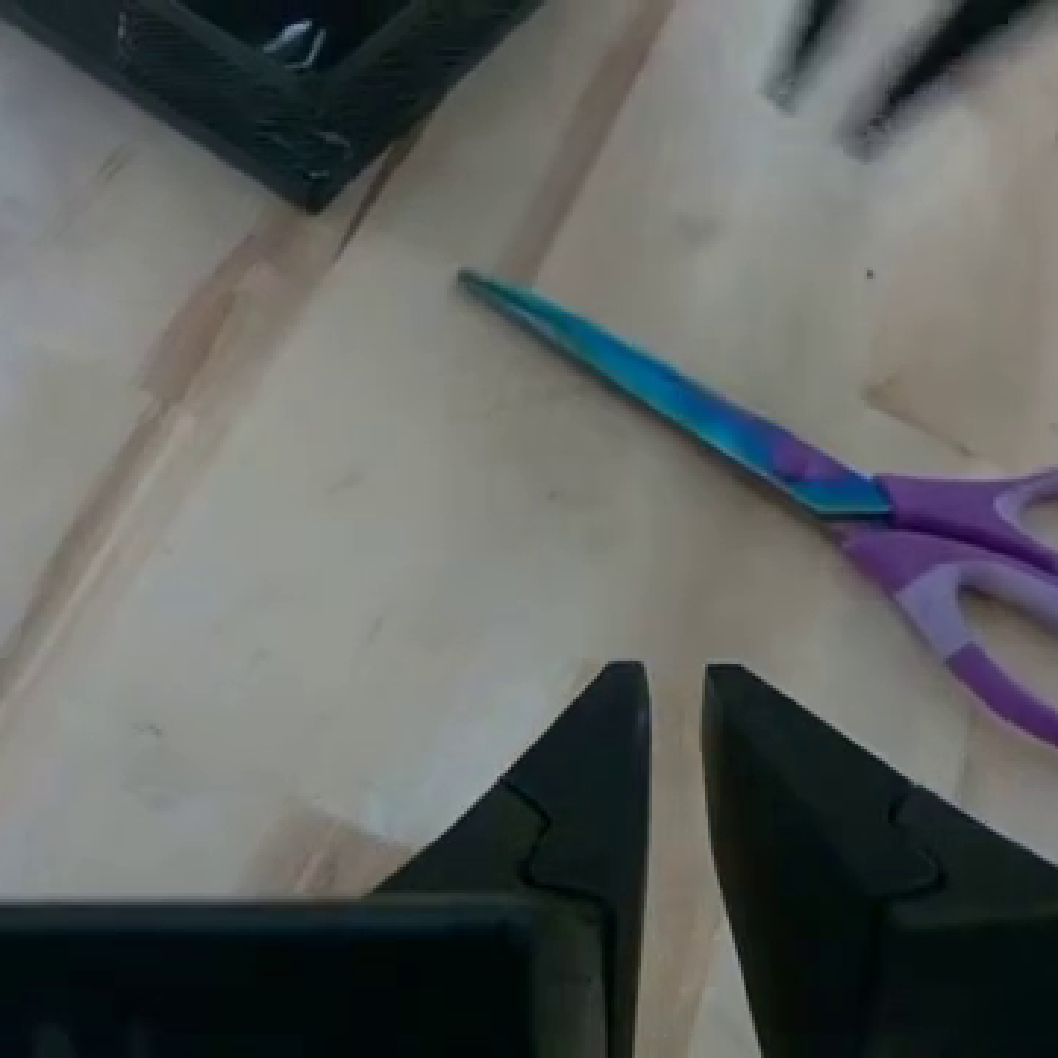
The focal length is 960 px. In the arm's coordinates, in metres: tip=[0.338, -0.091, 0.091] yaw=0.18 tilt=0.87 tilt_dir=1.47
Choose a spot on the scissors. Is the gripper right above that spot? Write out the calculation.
Scissors: pixel (938, 533)
Going straight down, the gripper lands at: (513, 831)
Gap right in the image ≈ 0.099 m
Gap up in the image ≈ 0.071 m
Image right, in the arm's axes = (cos(yaw), sin(yaw)) = (cos(0.18), sin(0.18)) = (0.984, 0.179)
Image up, in the arm's axes = (-sin(yaw), cos(yaw)) = (-0.179, 0.984)
Move = gap right * image right + gap up * image up = 0.099 * (0.984, 0.179) + 0.071 * (-0.179, 0.984) = (0.085, 0.088) m
Target = tip + move = (0.338, -0.091) + (0.085, 0.088) = (0.423, -0.003) m
Length of the move = sqrt(0.085^2 + 0.088^2) = 0.122 m
Lined up (within 0.02 m)? 0.122 >= 0.02, so no
